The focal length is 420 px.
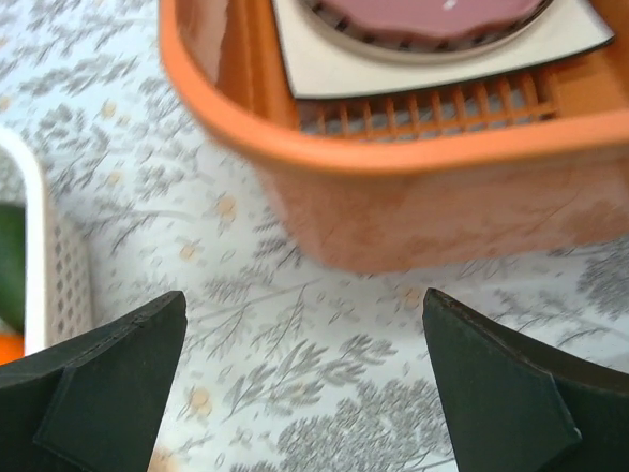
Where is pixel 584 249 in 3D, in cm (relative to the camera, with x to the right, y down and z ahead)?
(17.4, 0.9, 27.1)

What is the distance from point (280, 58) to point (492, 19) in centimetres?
14.2

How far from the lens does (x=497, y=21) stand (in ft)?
0.896

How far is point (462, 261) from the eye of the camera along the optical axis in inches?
10.37

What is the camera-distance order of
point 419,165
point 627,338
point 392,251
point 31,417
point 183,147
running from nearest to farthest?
point 31,417 < point 419,165 < point 392,251 < point 627,338 < point 183,147

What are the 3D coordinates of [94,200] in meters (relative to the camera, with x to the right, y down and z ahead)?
(-0.165, -0.027, 0.312)

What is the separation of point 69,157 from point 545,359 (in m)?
0.354

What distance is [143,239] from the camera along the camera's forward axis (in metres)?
0.295

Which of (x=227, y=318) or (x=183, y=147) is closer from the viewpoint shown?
(x=227, y=318)

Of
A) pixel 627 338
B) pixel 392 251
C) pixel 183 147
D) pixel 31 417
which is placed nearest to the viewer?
pixel 31 417

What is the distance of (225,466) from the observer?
0.771 feet

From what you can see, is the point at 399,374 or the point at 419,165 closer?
the point at 419,165

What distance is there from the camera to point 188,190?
30.9 cm

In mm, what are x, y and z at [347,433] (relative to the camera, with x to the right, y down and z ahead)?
(19, 113, 237)

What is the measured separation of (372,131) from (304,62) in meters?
0.066

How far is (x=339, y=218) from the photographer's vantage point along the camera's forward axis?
17.6 cm

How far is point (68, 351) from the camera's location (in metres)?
0.089

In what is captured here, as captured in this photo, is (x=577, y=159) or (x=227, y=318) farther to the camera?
(x=227, y=318)

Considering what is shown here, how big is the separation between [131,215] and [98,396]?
0.240 meters

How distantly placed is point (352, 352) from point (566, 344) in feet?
0.418

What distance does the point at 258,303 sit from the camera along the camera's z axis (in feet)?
0.892

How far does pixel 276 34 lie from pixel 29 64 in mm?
238

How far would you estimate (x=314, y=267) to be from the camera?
0.278m
